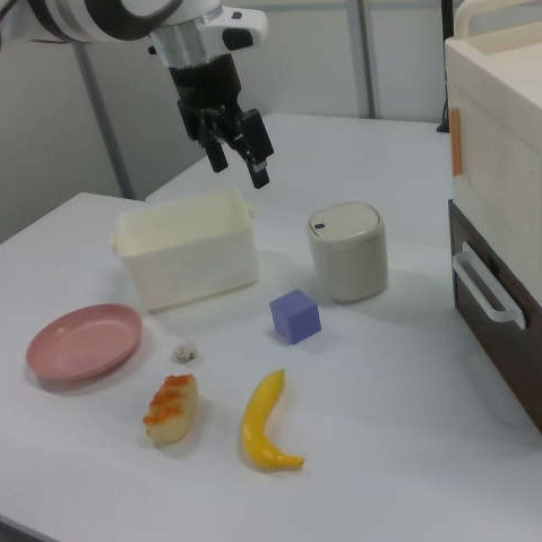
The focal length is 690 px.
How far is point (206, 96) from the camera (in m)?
0.802
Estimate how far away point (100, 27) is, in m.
0.667
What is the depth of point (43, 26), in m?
0.709
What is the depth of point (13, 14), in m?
0.696
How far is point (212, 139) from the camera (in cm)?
91.2
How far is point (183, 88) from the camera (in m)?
0.804
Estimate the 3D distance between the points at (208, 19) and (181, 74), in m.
0.073
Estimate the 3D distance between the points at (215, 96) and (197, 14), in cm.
9.5
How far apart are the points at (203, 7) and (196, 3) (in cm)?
0.8
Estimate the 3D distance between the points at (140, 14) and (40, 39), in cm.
13.5
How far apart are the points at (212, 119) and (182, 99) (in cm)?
4.6
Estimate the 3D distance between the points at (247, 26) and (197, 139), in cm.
20.5
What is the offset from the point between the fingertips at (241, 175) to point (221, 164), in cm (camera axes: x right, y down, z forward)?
-3.2, -1.9, 2.5
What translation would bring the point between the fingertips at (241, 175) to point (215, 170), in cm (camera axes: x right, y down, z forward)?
-3.8, -1.1, 2.1
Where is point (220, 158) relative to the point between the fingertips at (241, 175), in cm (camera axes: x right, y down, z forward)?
-3.2, -2.6, 2.0
